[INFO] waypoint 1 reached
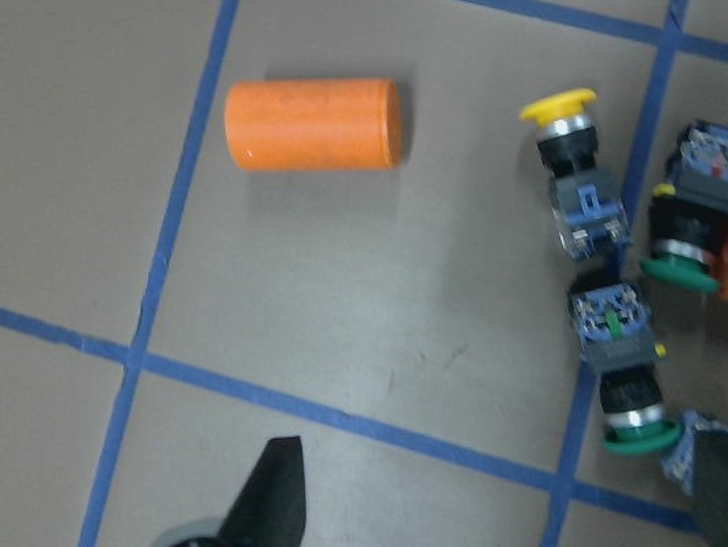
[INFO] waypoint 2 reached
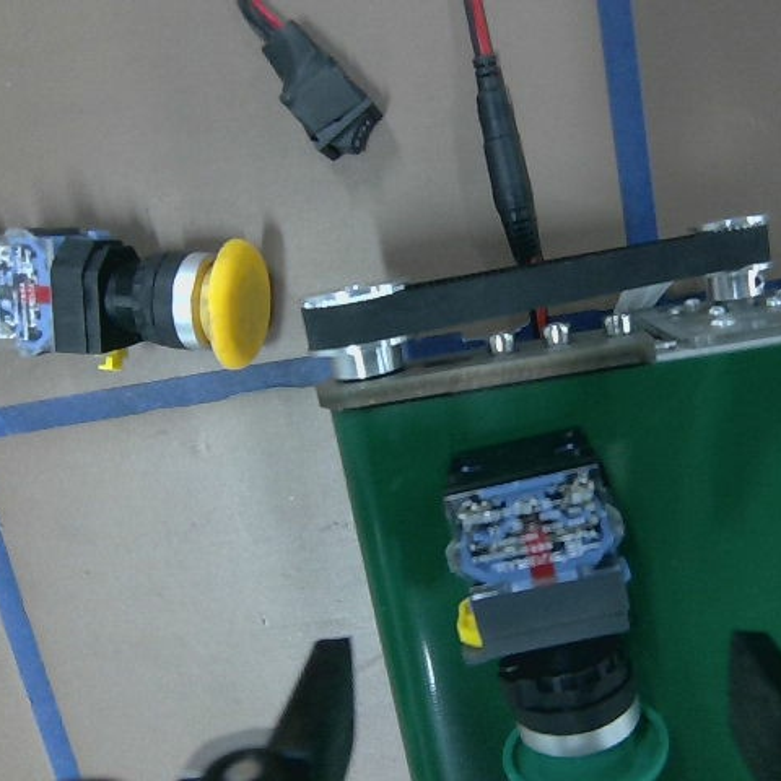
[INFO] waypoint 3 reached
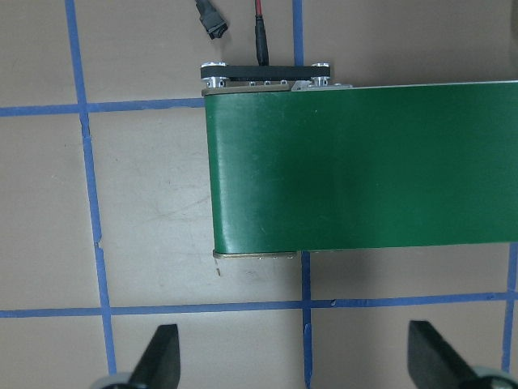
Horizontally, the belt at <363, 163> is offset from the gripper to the right.
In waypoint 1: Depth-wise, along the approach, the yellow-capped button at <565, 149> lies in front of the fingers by 15.5 cm.
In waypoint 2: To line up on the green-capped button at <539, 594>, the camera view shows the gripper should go up.
